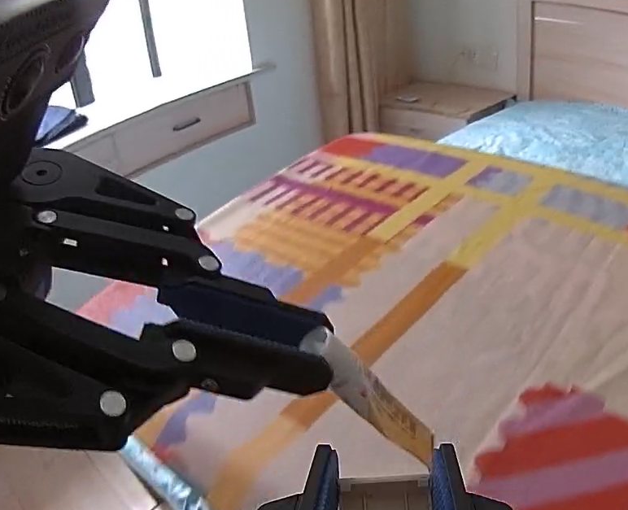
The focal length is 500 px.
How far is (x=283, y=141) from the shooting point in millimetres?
1963

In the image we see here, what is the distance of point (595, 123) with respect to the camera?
154.4 centimetres

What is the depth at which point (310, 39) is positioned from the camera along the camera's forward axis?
74.83 inches

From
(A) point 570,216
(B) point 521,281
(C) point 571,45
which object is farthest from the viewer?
(C) point 571,45

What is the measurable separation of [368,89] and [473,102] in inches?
17.13

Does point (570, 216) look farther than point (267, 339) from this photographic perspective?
Yes

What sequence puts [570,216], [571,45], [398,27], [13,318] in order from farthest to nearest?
[398,27], [571,45], [570,216], [13,318]

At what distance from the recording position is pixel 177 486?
30.8 centimetres

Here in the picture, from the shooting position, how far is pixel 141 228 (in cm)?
16.7

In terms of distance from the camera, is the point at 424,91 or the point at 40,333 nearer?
the point at 40,333

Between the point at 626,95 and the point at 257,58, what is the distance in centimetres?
142.9

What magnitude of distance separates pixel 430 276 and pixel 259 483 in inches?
8.63

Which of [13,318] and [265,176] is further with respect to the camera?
[265,176]

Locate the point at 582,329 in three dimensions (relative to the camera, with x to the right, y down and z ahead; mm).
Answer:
(192, 48, 319)

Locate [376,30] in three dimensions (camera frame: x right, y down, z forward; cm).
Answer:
(22.8, -96.7, 197.6)

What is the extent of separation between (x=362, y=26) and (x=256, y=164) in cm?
69.6

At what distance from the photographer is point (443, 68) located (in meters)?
2.232

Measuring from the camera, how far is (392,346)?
343 mm

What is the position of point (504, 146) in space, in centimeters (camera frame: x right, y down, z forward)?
(53.4, -32.8, 135.0)

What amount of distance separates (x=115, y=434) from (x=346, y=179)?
1.665 ft

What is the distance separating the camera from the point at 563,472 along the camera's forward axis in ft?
0.755

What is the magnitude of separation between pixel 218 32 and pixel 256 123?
0.426 m

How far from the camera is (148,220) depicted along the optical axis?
17.5 centimetres
